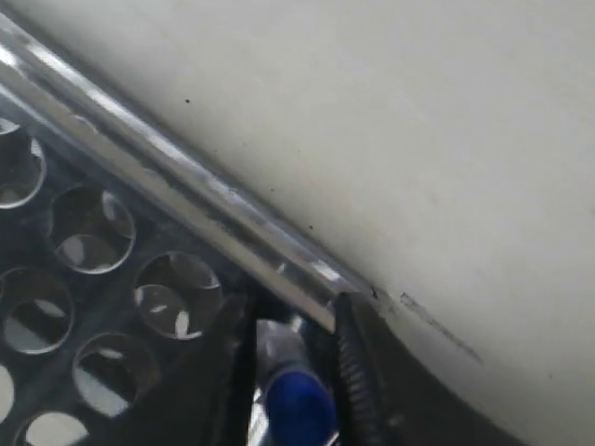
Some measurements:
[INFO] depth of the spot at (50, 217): 12.6 centimeters.
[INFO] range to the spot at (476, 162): 20.6 centimeters.
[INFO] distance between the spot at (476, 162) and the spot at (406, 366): 13.7 centimeters.
